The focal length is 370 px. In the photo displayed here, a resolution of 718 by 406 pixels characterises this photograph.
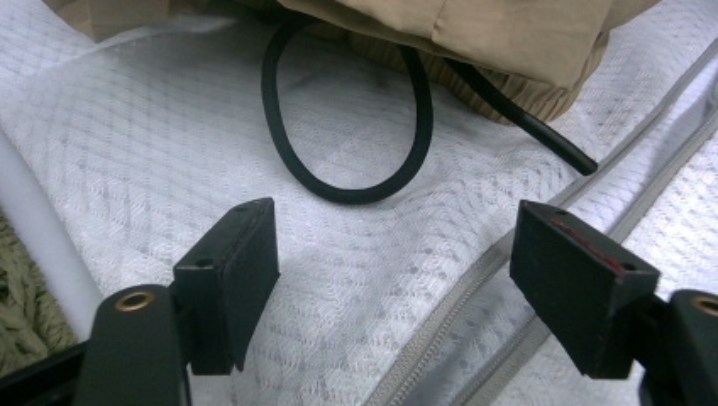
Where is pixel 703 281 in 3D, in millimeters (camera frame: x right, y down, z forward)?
(129, 30, 136)

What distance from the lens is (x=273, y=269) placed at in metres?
0.093

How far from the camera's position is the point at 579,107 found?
0.626 feet

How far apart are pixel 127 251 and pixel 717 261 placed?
218 mm

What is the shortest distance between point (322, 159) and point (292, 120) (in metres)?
0.027

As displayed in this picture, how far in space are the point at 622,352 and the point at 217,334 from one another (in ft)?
0.253

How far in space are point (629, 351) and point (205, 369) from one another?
3.17 inches

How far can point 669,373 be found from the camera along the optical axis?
0.198 feet

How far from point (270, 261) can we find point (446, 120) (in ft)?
0.406

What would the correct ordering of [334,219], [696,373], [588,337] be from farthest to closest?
[334,219]
[588,337]
[696,373]

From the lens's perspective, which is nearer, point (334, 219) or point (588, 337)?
point (588, 337)

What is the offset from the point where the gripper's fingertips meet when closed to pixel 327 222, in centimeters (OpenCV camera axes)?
(-2.2, 0.1, 3.3)

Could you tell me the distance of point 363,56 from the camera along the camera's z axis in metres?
0.196

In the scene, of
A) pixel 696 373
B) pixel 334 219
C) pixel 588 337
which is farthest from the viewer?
pixel 334 219

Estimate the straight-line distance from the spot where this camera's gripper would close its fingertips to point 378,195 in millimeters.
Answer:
38

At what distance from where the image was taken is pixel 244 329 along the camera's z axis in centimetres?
7.5

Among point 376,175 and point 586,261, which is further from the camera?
point 376,175

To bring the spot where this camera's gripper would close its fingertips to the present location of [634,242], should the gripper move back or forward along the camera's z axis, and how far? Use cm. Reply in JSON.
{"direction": "forward", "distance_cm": 3.3}

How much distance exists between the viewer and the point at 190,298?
2.59 inches

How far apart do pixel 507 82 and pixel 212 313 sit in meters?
0.158

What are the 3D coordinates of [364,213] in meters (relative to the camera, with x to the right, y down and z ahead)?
(0.003, 0.005, 0.149)

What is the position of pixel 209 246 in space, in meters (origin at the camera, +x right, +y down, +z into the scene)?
(-0.029, 0.009, 0.073)

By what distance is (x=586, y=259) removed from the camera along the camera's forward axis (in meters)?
0.073

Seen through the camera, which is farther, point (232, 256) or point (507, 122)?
point (507, 122)

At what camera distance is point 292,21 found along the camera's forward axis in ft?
0.576

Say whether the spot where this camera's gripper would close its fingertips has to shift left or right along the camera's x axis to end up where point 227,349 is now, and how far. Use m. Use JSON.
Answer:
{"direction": "left", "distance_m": 0.035}

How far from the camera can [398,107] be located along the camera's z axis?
18.3 centimetres
